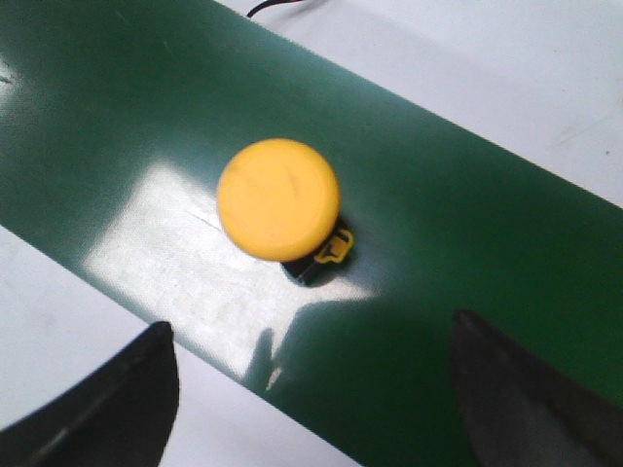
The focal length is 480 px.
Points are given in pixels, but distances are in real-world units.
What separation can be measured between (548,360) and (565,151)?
13.9cm

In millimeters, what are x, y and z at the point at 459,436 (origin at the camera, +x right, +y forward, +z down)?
(61, 194, 86)

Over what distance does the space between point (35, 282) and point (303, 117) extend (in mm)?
194

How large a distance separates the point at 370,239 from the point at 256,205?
89 millimetres

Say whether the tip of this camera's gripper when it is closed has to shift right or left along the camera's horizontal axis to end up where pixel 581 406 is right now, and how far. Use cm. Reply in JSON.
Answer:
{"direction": "right", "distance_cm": 3.8}

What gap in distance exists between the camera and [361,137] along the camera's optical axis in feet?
0.72

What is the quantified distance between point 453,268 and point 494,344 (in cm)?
11.6

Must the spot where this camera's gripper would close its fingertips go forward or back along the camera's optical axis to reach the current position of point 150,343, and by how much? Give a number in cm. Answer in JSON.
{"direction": "back", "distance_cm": 1.7}

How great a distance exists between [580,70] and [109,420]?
316 millimetres

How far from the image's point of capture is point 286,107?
225mm

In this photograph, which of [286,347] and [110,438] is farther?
[286,347]

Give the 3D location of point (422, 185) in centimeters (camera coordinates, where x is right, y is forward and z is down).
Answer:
(5.1, 21.4, -1.6)

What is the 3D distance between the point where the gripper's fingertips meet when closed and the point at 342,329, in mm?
91

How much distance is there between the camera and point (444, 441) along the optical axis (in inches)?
7.65

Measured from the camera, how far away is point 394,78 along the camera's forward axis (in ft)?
0.98

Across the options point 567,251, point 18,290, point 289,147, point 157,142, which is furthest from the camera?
point 18,290

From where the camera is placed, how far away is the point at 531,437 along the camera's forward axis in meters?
0.08

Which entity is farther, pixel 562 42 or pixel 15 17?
pixel 562 42

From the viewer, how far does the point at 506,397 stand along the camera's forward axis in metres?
0.09

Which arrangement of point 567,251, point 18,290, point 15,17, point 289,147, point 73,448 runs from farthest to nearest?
1. point 18,290
2. point 15,17
3. point 567,251
4. point 289,147
5. point 73,448

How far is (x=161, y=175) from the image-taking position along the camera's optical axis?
0.733 ft

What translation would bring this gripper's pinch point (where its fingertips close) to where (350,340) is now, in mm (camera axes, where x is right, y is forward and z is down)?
(15, 88, 18)

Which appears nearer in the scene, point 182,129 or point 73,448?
point 73,448

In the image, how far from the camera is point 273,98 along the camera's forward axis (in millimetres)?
226

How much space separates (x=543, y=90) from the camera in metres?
0.29

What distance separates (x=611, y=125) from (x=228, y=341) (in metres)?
0.25

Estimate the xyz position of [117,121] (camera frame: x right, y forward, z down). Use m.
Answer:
(-0.091, 0.230, -0.048)
